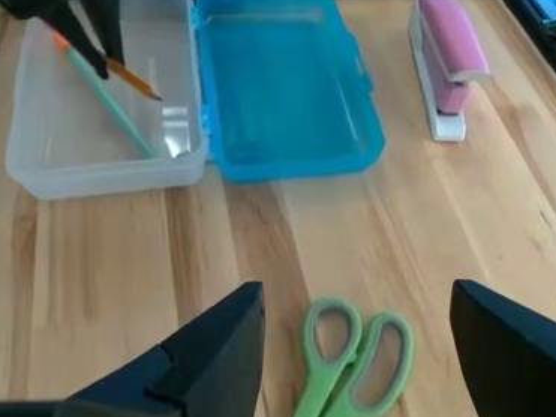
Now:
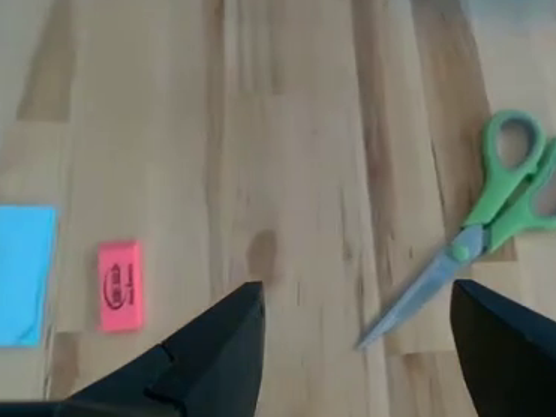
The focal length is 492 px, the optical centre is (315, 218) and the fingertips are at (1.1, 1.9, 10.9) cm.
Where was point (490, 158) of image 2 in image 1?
[309, 353]
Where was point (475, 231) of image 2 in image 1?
out of view
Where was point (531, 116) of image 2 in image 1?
[346, 302]
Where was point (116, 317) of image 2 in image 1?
out of view
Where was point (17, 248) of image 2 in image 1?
out of view
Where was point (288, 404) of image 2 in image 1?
out of view
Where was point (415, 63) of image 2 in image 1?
[233, 262]
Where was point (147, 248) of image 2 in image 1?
out of view
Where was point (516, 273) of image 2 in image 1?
out of view
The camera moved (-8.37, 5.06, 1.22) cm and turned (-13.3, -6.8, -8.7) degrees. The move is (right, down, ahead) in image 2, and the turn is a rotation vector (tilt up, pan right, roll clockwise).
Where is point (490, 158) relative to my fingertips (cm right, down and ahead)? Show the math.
Match in image 1: (309, 353)
Lens distortion: small
Corrected for the turn = (309, 353) rotated by (13.3, 6.8, 8.7) degrees = (356, 238)
Shift in x = 356 - 490 = -134 px
Pixels from centre = 356 - 315 = 41 px
Depth = (focal length * move right - pixels from centre * move ahead) / shift = (492 * (-8.37) - 41 * 1.22) / (-134) = (-4118.04 - 50.02) / (-134) = -4168.06 / (-134) = 31.1 cm
Right of the camera = (x - centre x) * depth / focal length = (490 - 315) * 31.1 / 492 = 11.1 cm
Down from the camera = (y - centre y) * depth / focal length = (158 - 218) * 31.1 / 492 = -3.8 cm
From the fingertips = (right, down, depth) - fingertips = (11.1, -3.8, 31.1) - (1.1, 1.9, 10.9) = (10.0, -5.7, 20.2) cm
Would closing now pinch that exact spot? no
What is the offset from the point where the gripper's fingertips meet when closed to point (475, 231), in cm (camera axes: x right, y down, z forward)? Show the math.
Match in image 1: out of view, so can't triangulate
Depth by eye: about 29.1 cm
Right of the camera = (x - centre x) * depth / focal length = (475 - 315) * 29.1 / 492 = 9.5 cm
Down from the camera = (y - centre y) * depth / focal length = (231 - 218) * 29.1 / 492 = 0.8 cm
From the fingertips = (right, down, depth) - fingertips = (9.5, 0.8, 29.1) - (1.1, 1.9, 10.9) = (8.4, -1.1, 18.2) cm
Would closing now pinch that exact spot? no
